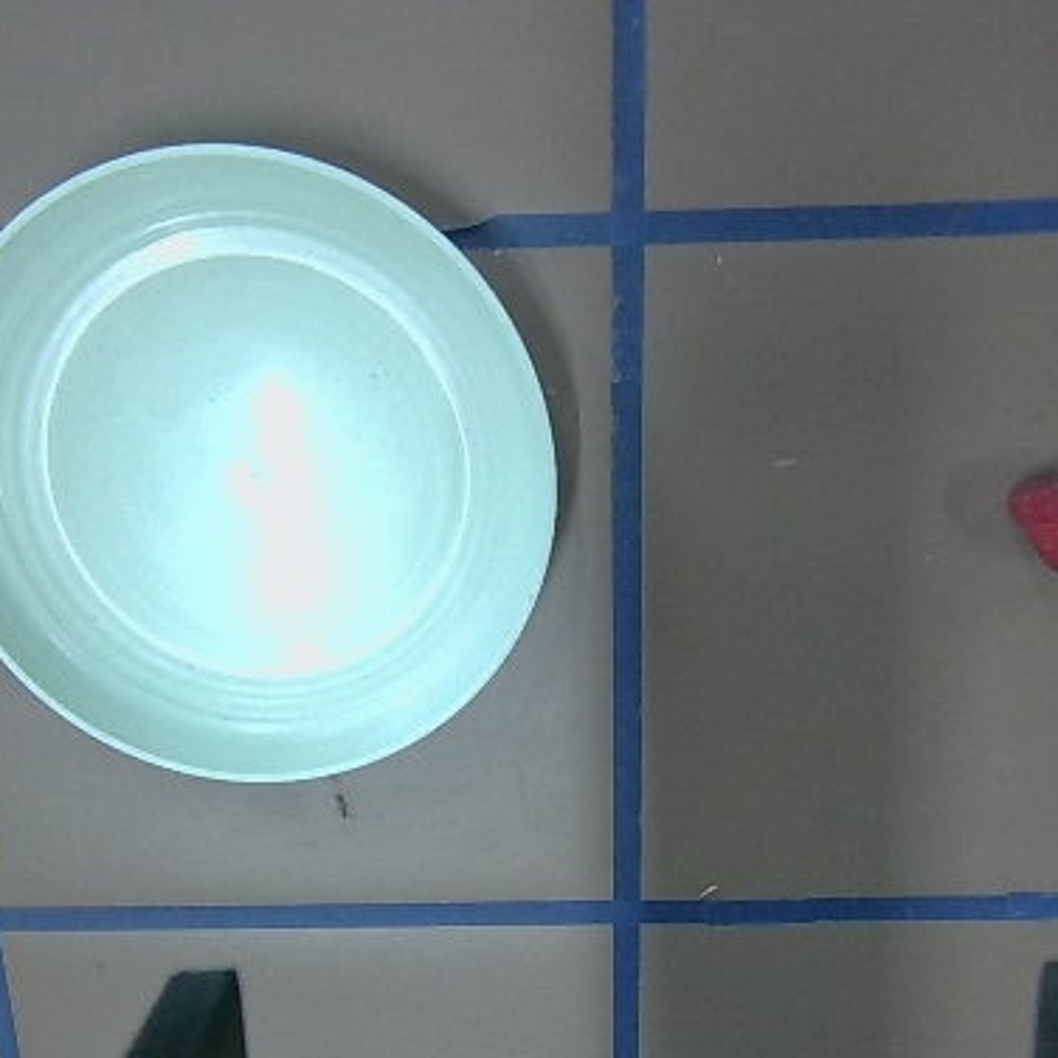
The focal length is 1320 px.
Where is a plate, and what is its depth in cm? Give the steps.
Position in the image: (243, 476)
Edge pixels: (237, 147), (237, 778)
Size in the image = 778 - 147 = 631 px
Physical size ~ 19.4 cm
Depth = focal length * physical size / size in the image = 1320 * 19.4 / 631 = 40.6 cm
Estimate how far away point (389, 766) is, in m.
0.463
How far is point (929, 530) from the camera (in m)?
0.431
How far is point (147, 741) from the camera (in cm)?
43.3
